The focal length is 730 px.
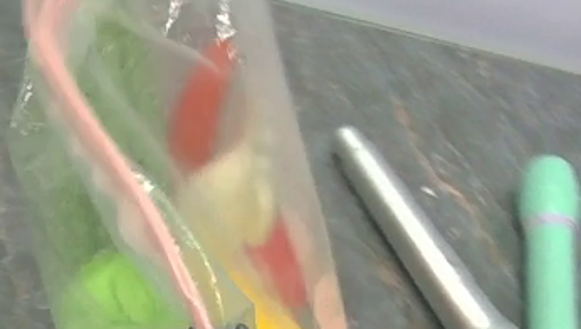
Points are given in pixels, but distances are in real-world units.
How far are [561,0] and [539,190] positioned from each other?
29.2 centimetres

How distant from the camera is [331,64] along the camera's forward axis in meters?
0.634

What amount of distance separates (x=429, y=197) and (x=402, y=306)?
4.28 inches

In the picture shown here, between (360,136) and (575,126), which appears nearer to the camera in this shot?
(360,136)

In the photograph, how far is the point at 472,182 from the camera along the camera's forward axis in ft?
1.973

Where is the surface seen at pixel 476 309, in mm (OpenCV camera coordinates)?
(118, 94, 468)

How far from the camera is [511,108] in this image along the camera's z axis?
0.682 meters

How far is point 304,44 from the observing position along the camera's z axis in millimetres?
638

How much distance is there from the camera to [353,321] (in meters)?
0.474

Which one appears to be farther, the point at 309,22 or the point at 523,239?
the point at 309,22

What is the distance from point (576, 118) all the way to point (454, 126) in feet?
0.475

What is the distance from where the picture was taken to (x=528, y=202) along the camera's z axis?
57.0 cm

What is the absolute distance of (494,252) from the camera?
560mm

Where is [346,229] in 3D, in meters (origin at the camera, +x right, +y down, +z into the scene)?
(0.039, 0.047, 0.523)

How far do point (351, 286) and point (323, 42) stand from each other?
0.244 m

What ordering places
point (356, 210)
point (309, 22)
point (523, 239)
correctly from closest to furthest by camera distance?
point (356, 210) → point (523, 239) → point (309, 22)

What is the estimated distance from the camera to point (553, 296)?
510 mm

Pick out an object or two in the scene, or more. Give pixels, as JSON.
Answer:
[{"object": "zipper", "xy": [101, 145]}]
